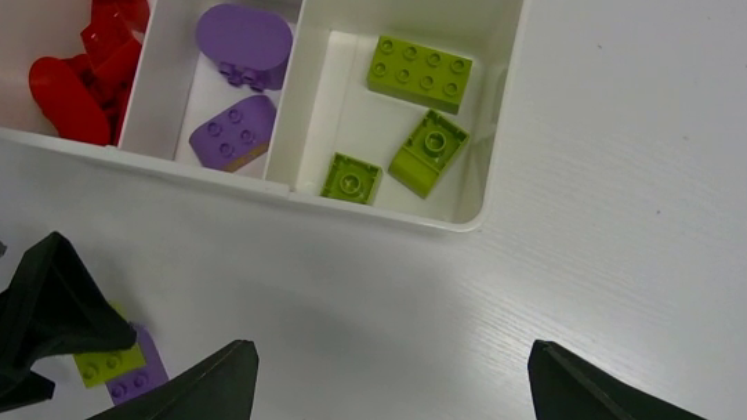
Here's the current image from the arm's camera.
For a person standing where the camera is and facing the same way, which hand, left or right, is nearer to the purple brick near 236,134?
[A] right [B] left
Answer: [B]
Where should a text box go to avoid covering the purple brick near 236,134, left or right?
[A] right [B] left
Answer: [A]
